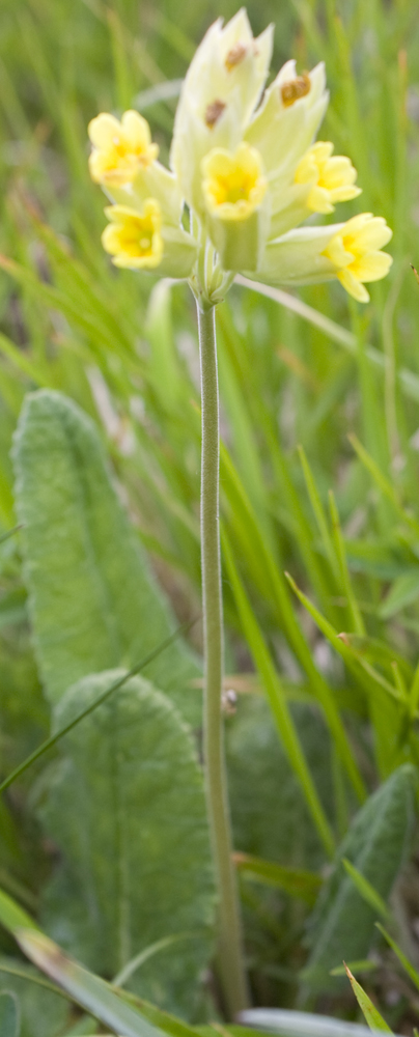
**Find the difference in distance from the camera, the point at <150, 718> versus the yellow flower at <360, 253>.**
4.9 cm

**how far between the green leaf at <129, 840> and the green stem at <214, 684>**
6.5 cm

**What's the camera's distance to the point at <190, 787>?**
23.0 cm

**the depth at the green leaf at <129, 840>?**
23.8 cm

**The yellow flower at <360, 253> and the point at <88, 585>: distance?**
11.3 cm

